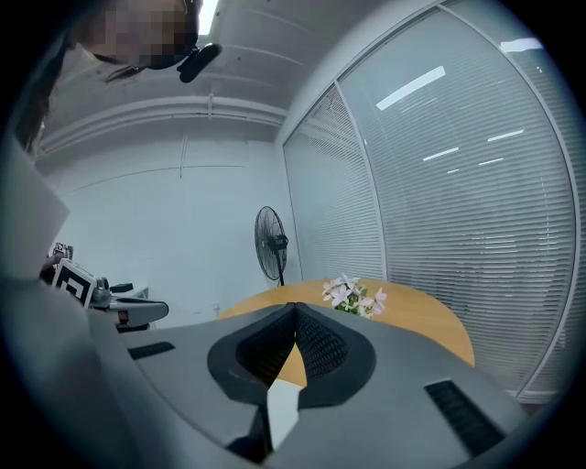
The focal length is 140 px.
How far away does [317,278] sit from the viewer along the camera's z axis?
1.46 metres

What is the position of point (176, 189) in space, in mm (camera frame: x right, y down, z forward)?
(-1443, -554, 1324)

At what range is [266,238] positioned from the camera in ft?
4.72

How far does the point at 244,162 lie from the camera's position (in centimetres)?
171.6

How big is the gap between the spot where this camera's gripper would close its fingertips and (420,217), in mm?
839

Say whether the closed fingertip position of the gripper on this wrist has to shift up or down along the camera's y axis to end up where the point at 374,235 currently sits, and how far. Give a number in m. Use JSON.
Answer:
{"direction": "up", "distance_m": 0.046}

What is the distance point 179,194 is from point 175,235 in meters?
0.50

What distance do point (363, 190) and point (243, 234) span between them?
138.9 centimetres

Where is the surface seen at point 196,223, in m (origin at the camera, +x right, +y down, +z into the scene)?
(-1.163, -0.127, 1.421)

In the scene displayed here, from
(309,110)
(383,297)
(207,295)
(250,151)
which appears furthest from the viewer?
(250,151)

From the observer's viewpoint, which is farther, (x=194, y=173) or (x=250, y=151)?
(x=250, y=151)

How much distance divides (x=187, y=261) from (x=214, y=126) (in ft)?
6.23

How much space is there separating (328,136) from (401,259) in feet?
3.69

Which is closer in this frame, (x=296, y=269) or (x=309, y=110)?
(x=309, y=110)

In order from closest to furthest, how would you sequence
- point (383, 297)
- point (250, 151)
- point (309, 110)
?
point (383, 297), point (309, 110), point (250, 151)

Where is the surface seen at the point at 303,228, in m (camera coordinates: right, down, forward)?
(0.095, -0.071, 1.573)

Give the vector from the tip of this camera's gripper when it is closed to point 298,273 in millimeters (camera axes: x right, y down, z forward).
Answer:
(56, 455, 1663)

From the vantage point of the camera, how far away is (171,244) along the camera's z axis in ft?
4.21

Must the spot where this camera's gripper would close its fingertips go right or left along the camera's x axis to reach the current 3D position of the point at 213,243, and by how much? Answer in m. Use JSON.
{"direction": "left", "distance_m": 0.958}

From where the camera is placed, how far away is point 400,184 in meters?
0.65

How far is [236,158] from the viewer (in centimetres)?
167.0

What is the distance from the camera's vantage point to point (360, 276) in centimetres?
97.0

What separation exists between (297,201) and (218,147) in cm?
133.4

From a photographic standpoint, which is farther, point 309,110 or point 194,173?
point 194,173

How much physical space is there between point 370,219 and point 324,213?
18.27 inches

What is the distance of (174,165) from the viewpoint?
1.30m

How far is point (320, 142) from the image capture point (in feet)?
3.76
